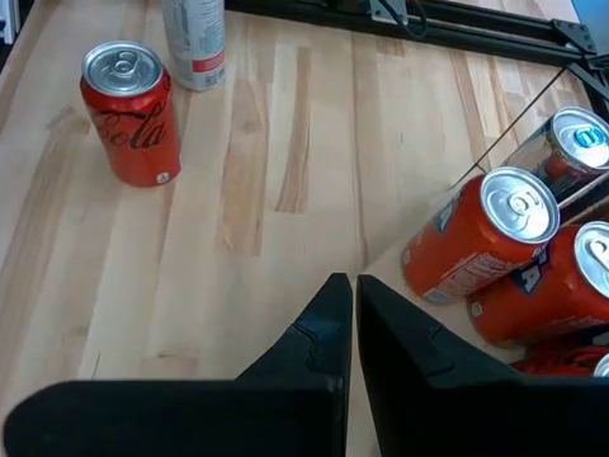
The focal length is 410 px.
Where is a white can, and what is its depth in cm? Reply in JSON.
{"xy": [193, 33], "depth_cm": 38.4}
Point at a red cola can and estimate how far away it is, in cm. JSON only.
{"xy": [126, 86], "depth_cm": 29.1}
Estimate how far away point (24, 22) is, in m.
0.45
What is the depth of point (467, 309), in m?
0.35
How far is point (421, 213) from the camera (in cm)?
44.1
